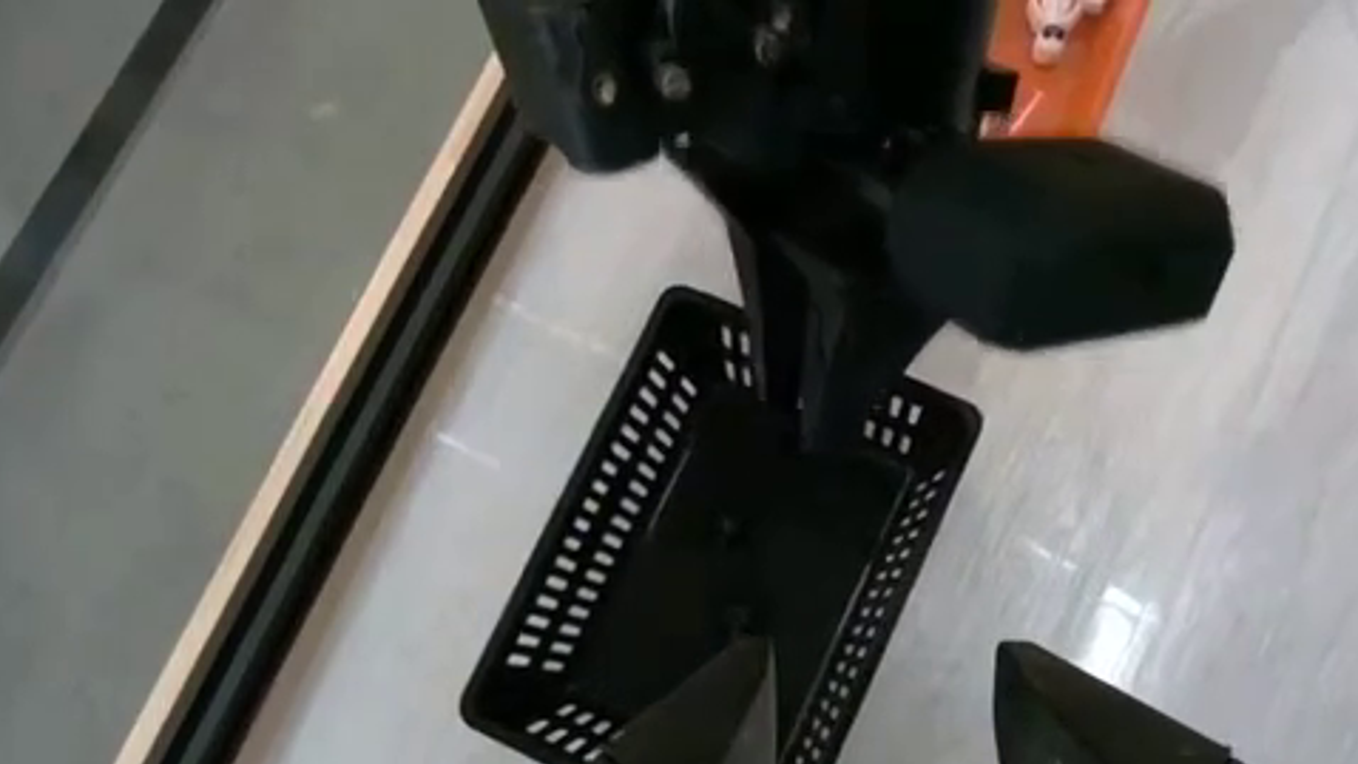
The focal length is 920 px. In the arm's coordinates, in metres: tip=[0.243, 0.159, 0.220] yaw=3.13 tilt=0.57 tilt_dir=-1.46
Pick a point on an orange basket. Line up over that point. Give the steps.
Orange basket: pixel (1089, 83)
Where the gripper would land: (885, 707)
Error right in the image ≈ 0.077 m
Error up in the image ≈ 0.215 m
Image right, in the arm's axes = (cos(yaw), sin(yaw)) = (cos(3.13), sin(3.13)) = (-1.000, 0.012)
Image up, in the arm's axes = (-sin(yaw), cos(yaw)) = (-0.012, -1.000)
Move = error right * image right + error up * image up = 0.077 * (-1.000, 0.012) + 0.215 * (-0.012, -1.000) = (-0.080, -0.214) m
New position = tip + move = (0.243, 0.159) + (-0.080, -0.214) = (0.163, -0.055) m
Length of the move = sqrt((-0.080)^2 + (-0.214)^2) = 0.228 m
Lined up to begin with (within 0.02 m)? 0.228 >= 0.02, so no
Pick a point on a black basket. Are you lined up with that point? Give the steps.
Black basket: pixel (723, 538)
Where the gripper would land: (885, 707)
Error right in the image ≈ -0.058 m
Error up in the image ≈ 0.060 m
Image right, in the arm's axes = (cos(yaw), sin(yaw)) = (cos(3.13), sin(3.13)) = (-1.000, 0.012)
Image up, in the arm's axes = (-sin(yaw), cos(yaw)) = (-0.012, -1.000)
Move = error right * image right + error up * image up = -0.058 * (-1.000, 0.012) + 0.060 * (-0.012, -1.000) = (0.057, -0.061) m
New position = tip + move = (0.243, 0.159) + (0.057, -0.061) = (0.300, 0.098) m
Length of the move = sqrt(0.057^2 + (-0.061)^2) = 0.083 m
Lined up (within 0.02 m)? 0.083 >= 0.02, so no
